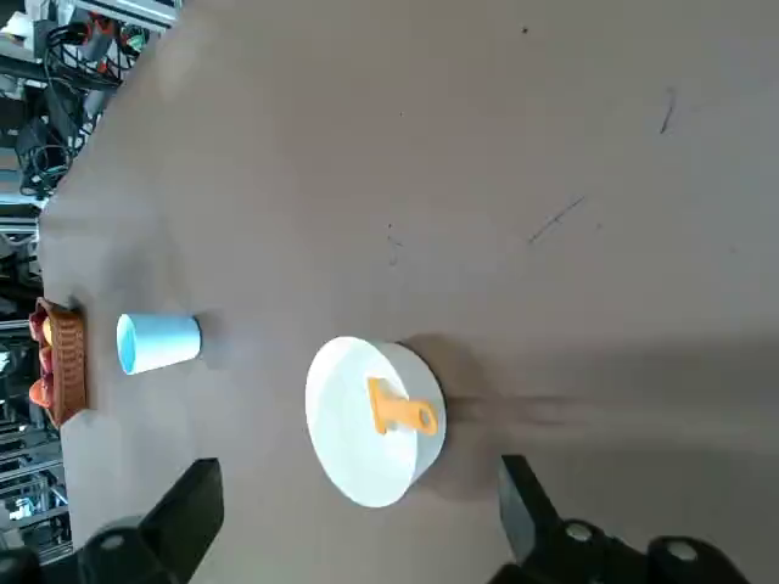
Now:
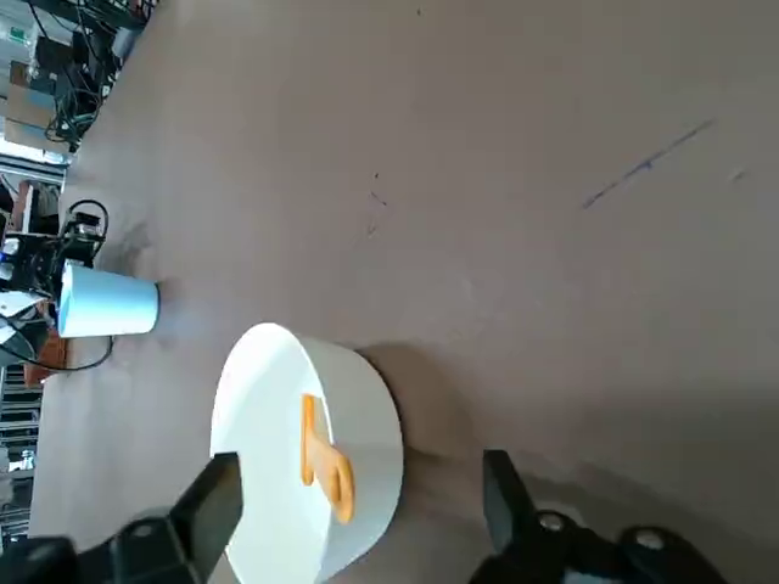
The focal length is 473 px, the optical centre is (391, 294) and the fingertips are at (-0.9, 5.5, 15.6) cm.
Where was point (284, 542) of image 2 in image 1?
[375, 471]
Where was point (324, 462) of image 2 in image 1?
[406, 410]
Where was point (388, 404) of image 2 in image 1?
[430, 374]
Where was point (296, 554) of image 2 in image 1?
[386, 476]
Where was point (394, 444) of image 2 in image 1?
[438, 397]
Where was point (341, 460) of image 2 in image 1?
[423, 403]
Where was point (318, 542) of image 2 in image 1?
[408, 457]
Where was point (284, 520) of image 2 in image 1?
[371, 459]
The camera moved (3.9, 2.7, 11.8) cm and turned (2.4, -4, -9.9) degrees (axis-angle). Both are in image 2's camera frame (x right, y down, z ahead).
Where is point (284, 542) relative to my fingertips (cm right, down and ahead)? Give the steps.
Same point in image 1: (375, 471)
Lens distortion: small
Without the rotation = (375, 471) rotated by (-2.4, 4, 9.9) degrees = (376, 491)
Disparity in x = 376 - 284 = 92 px
Pixels from centre = 376 - 391 = -15 px
Depth = (focal length * move right - pixels from centre * move ahead) / disparity = (473 * 3.9 - (-15) * 11.8) / 92 = (1844.7 - (-177)) / 92 = 2021.7 / 92 = 22.0 cm
Right of the camera: about -5.0 cm
Down from the camera: about 11.7 cm
Offset = (right, down, depth) - fingertips = (-5.0, 11.7, 22.0) - (-0.9, 5.5, 15.6) = (-4.1, 6.2, 6.4) cm
Between the fingers? no
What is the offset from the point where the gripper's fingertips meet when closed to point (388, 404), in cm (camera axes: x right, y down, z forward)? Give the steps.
Same point in image 1: (430, 374)
Lens distortion: small
Without the rotation = (430, 374) rotated by (-2.4, 4, 9.9) degrees = (447, 404)
Disparity in x = 447 - 388 = 59 px
Pixels from centre = 447 - 391 = 56 px
Depth = (focal length * move right - pixels from centre * move ahead) / disparity = (473 * 3.9 - 56 * 11.8) / 59 = (1844.7 - 660.8) / 59 = 1183.9 / 59 = 20.1 cm
Right of the camera = (x - centre x) * depth / focal length = (388 - 391) * 20.1 / 473 = -0.1 cm
Down from the camera = (y - centre y) * depth / focal length = (404 - 294) * 20.1 / 473 = 4.7 cm
Offset = (right, down, depth) - fingertips = (-0.1, 4.7, 20.1) - (-0.9, 5.5, 15.6) = (0.8, -0.8, 4.5) cm
Between the fingers? no
